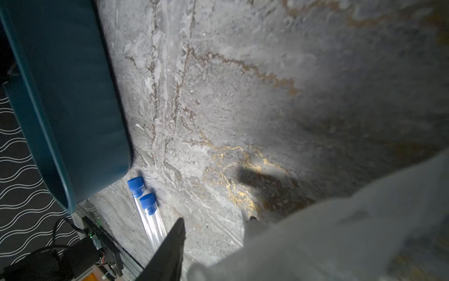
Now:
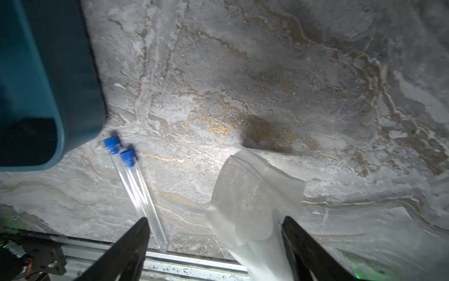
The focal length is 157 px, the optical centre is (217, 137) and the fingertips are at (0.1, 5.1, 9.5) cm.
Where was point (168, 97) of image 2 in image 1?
[179, 145]
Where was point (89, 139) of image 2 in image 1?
[121, 177]
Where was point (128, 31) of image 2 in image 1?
[139, 67]
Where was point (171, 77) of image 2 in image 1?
[181, 120]
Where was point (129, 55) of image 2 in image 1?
[143, 94]
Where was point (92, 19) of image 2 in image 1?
[115, 59]
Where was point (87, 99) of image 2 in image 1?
[106, 144]
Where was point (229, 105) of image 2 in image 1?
[262, 171]
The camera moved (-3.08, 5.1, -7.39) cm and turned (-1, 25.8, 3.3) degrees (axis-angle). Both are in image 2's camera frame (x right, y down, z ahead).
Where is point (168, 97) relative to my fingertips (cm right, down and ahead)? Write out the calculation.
Match in image 1: (179, 145)
Lens distortion: small
Corrected for the turn = (179, 145) rotated by (1, -25.8, -3.3) degrees = (89, 149)
Shift in x = 89 - 168 = -79 px
Pixels from centre = 89 - 217 = -128 px
Depth = (focal length * move right - pixels from centre * move ahead) / shift = (157 * (-3.08) - (-128) * (-7.39)) / (-79) = (-483.56 - 945.92) / (-79) = -1429.48 / (-79) = 18.1 cm
Right of the camera ~ -5.7 cm
Down from the camera ~ -4.3 cm
From the fingertips = (right, down, depth) - fingertips = (-5.7, -4.3, 18.1) - (0.1, 5.1, 9.5) = (-5.8, -9.4, 8.6) cm
Between the fingers? no
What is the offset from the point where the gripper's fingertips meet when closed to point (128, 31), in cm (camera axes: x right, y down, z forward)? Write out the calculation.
Match in image 1: (139, 67)
Lens distortion: small
Corrected for the turn = (139, 67) rotated by (1, -25.8, -3.3) degrees = (5, 39)
Shift in x = 5 - 128 = -123 px
Pixels from centre = 5 - 217 = -212 px
Depth = (focal length * move right - pixels from centre * move ahead) / shift = (157 * (-3.08) - (-212) * (-7.39)) / (-123) = (-483.56 - 1566.68) / (-123) = -2050.24 / (-123) = 16.7 cm
Right of the camera ~ -9.5 cm
Down from the camera ~ -10.5 cm
From the fingertips = (right, down, depth) - fingertips = (-9.5, -10.5, 16.7) - (0.1, 5.1, 9.5) = (-9.6, -15.6, 7.2) cm
Between the fingers? no
